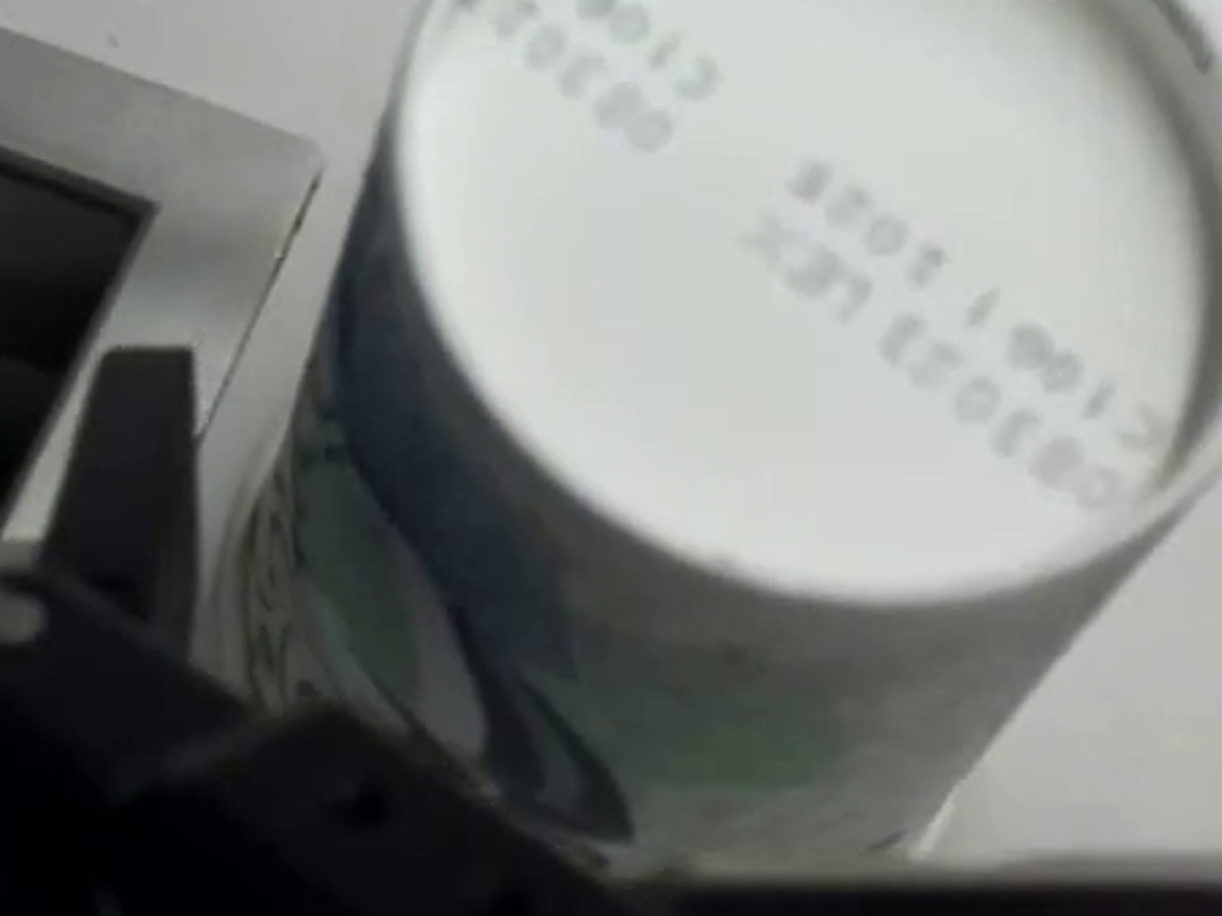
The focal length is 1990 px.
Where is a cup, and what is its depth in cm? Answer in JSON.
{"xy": [825, 193], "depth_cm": 13.0}
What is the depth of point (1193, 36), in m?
0.133
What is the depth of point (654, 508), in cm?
12.0
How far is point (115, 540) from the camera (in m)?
0.129
